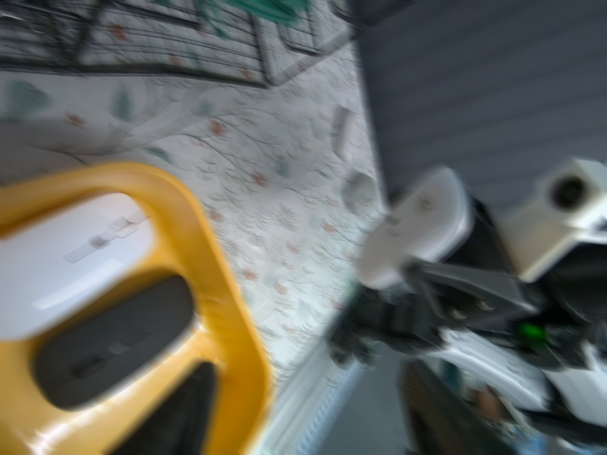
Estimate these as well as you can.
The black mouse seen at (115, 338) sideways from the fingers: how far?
13.6 cm left
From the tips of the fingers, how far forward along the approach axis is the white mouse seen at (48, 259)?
7.2 cm
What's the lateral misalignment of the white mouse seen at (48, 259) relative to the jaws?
16.1 cm left
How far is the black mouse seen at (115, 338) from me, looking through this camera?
18.3 cm
